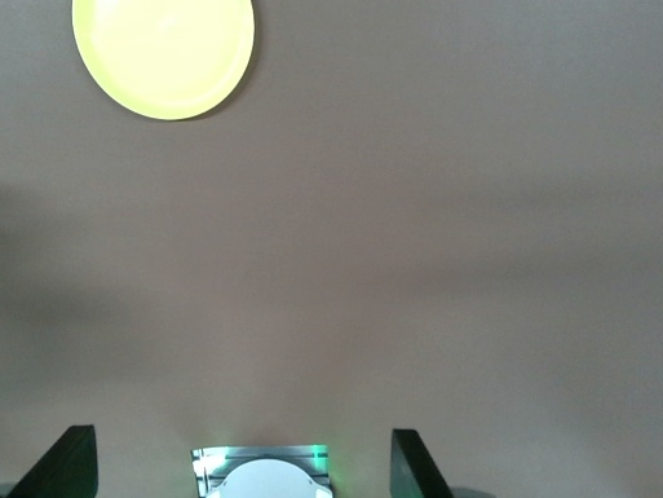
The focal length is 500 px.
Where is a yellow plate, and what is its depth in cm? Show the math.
Location: (163, 14)
Edges: (74, 33), (253, 33)
Size in the image = 253 - 74 = 179 px
Physical size ≈ 18.6 cm
Depth = focal length * physical size / size in the image = 500 * 18.6 / 179 = 52.0 cm
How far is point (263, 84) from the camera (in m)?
0.544
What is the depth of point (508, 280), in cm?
62.0
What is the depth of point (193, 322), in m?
0.650
